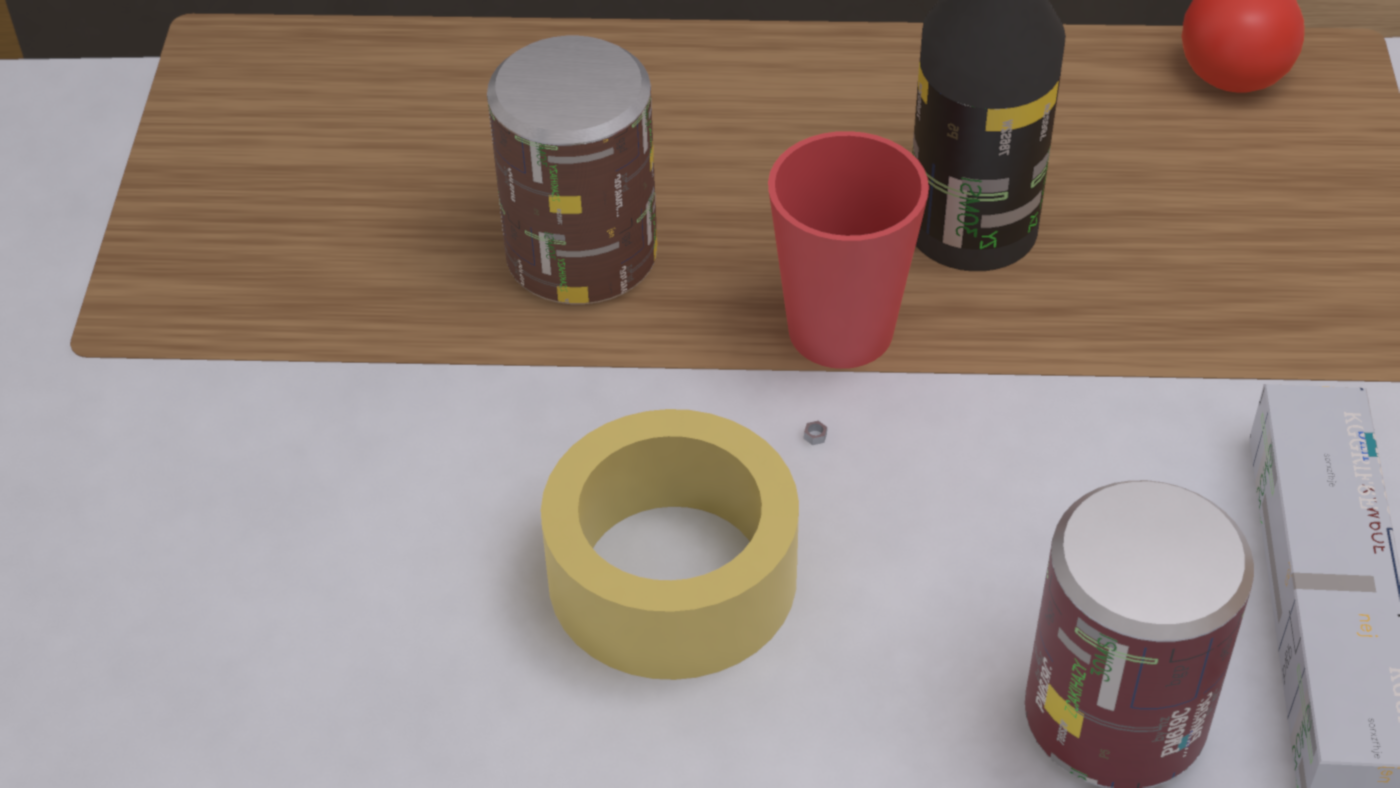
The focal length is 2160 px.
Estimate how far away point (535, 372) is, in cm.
100.5
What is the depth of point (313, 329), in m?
1.024
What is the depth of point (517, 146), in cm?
96.2
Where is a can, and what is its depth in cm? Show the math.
Position in the image: (1135, 632)
Edge pixels: (1040, 608), (1229, 661)
Size in the image = √((1229 - 1040)² + (661 - 608)²) = 196 px
True size ≈ 7.2 cm
Depth = focal length · true size / size in the image = 2160 · 7.2 / 196 = 79.3 cm
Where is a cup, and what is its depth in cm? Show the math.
Position in the image: (841, 271)
Edge pixels: (806, 357), (861, 132)
Size in the image = √((861 - 806)² + (357 - 132)²) = 232 px
True size ≈ 10.7 cm
Depth = focal length · true size / size in the image = 2160 · 10.7 / 232 = 99.6 cm
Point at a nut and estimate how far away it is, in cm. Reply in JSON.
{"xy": [815, 427], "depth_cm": 97.7}
